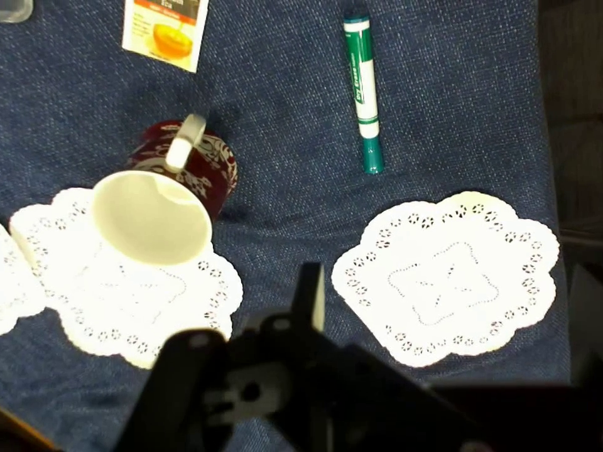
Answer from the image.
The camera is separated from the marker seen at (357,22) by 339 mm.
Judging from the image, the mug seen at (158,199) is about 125 mm long.
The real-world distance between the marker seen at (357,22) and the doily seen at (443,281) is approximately 291 mm.
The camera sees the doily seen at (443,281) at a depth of 515 mm.
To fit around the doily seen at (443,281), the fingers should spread 238 mm.
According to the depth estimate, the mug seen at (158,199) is 402 mm from the camera.
